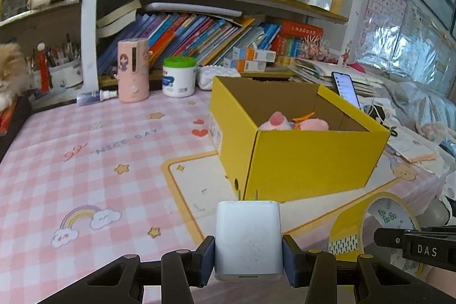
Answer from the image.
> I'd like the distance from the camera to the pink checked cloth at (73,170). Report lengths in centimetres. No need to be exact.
Around 33 cm.
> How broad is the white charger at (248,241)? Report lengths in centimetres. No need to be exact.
Approximately 4 cm.
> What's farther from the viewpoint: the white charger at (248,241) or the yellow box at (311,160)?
The farther one is the yellow box.
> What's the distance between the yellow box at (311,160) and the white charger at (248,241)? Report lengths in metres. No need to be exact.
Roughly 0.20 m in a straight line.
